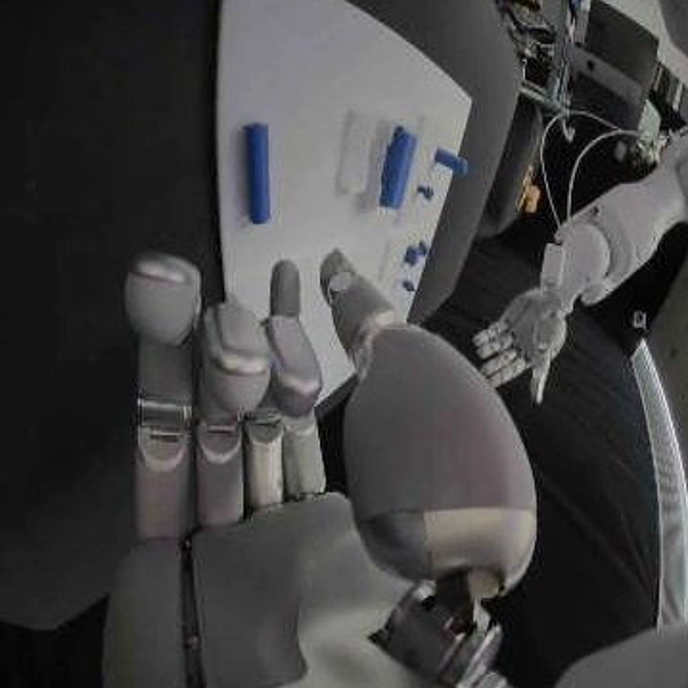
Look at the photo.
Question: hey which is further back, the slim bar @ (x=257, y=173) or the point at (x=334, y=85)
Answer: the point at (x=334, y=85)

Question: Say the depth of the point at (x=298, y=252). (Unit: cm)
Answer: 21.1 centimetres

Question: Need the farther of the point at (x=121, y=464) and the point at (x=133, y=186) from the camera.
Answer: the point at (x=121, y=464)

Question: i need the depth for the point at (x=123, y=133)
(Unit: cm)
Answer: 7.9 centimetres

